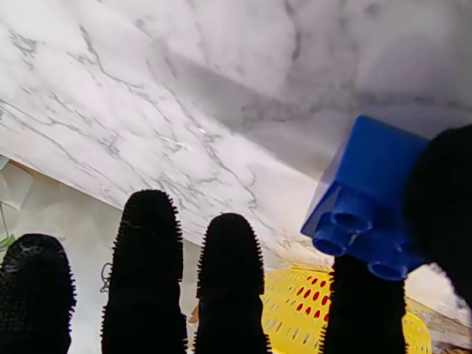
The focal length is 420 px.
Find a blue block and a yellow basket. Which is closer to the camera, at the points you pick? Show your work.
Blue block: at (355, 225), depth ≈ 8.9 cm
Yellow basket: at (297, 286), depth ≈ 32.6 cm
Comparison: 8.9 < 32.6
Closer to the camera: blue block
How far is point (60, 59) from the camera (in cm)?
14.4
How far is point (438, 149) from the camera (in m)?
0.07
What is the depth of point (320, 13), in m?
0.07
